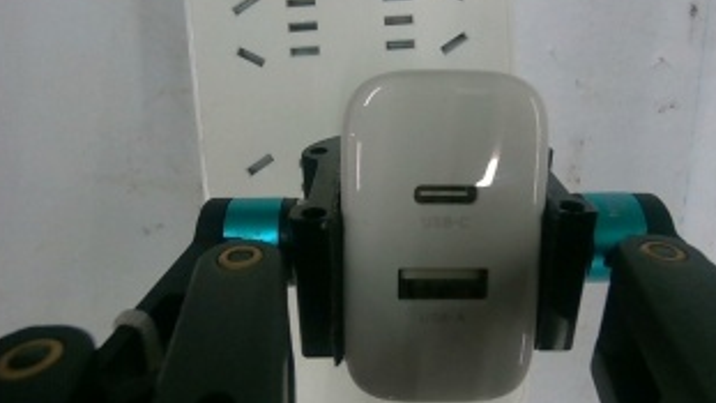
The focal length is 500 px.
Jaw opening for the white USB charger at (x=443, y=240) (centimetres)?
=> 3.3 centimetres
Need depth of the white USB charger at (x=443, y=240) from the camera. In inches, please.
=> 3.4 inches
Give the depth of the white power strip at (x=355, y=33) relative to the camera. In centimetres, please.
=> 13.2 centimetres
